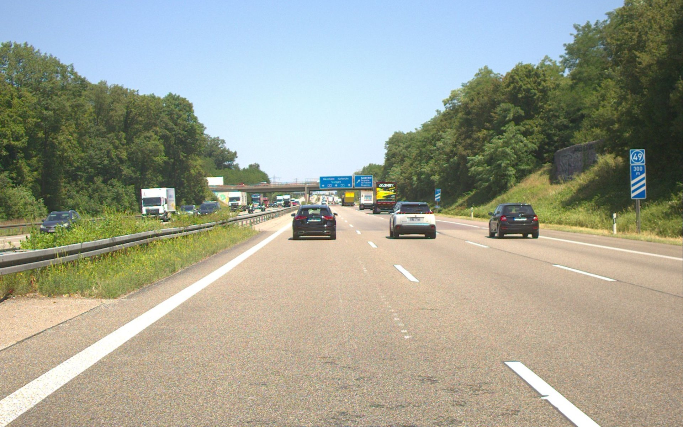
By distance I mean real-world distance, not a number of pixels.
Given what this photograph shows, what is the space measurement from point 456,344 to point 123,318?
16.3 feet

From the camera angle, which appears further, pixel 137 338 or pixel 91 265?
pixel 91 265

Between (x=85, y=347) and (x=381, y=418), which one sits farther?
(x=85, y=347)

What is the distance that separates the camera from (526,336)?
542 inches

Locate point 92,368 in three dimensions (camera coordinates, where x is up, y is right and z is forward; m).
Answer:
(-1.44, -2.25, 11.09)

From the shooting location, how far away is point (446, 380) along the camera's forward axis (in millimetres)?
10382

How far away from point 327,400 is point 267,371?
1717 millimetres

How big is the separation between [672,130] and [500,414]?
62097 mm

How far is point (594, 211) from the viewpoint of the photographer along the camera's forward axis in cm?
7395

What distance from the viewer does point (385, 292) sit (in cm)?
2037

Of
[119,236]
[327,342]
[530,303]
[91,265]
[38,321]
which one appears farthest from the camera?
[119,236]

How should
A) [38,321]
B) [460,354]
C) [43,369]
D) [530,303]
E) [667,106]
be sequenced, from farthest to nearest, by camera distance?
[667,106] > [530,303] > [38,321] > [460,354] > [43,369]

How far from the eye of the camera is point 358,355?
12.1m

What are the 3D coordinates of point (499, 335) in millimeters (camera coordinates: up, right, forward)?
(-1429, 1818, 13858)

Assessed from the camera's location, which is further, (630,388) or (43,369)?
(43,369)

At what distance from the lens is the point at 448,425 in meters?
8.24

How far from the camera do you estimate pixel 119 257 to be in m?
25.4

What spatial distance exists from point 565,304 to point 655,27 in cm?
5969

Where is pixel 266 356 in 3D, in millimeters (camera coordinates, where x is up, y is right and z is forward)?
(-1433, -713, 11952)

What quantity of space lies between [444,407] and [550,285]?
521 inches

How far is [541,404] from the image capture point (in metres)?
9.16

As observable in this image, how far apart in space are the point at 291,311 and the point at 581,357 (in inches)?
225

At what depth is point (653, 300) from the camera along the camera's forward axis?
18.7 m
